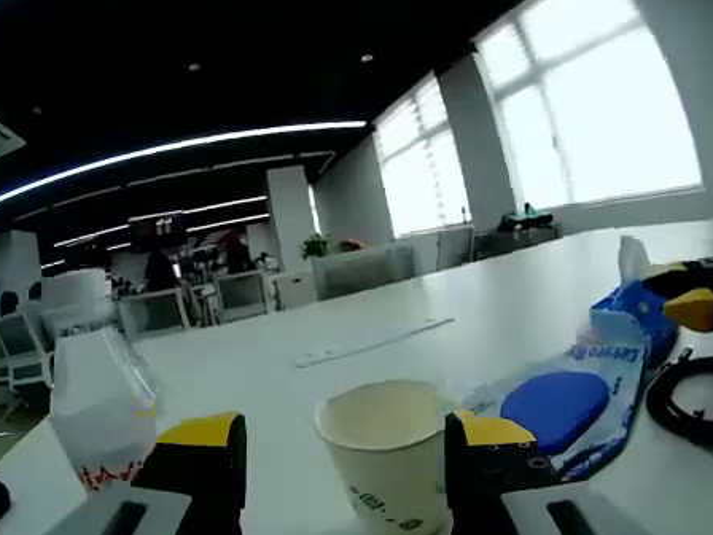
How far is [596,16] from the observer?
148.0 centimetres

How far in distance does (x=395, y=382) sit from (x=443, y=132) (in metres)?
3.692

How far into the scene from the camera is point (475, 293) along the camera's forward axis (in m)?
0.755

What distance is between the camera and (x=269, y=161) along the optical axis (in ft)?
16.525

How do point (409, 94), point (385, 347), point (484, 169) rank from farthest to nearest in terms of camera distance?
point (409, 94), point (484, 169), point (385, 347)

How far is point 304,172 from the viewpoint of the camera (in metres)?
5.166

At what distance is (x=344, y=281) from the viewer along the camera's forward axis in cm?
135.4

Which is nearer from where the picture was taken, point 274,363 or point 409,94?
point 274,363

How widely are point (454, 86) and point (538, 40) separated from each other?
3.659 feet

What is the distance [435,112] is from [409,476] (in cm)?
390.3

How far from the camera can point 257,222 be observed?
16.646 feet

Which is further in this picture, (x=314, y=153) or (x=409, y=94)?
(x=314, y=153)

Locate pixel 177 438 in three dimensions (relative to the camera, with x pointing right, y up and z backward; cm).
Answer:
(-5.3, -5.1, -8.0)

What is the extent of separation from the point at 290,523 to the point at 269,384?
0.280 meters

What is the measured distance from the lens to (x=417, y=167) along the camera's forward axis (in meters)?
3.962

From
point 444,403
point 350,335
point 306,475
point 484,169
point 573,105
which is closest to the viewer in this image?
point 444,403

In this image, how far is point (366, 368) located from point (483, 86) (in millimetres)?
3128

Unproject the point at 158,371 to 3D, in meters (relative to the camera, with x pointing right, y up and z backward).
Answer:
(-0.391, -0.210, -0.562)

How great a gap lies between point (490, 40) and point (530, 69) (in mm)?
584

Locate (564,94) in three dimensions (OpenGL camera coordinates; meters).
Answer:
(1.645, 1.346, -2.026)

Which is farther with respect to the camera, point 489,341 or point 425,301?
point 425,301

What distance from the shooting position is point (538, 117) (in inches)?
91.11

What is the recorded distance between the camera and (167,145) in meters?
3.451
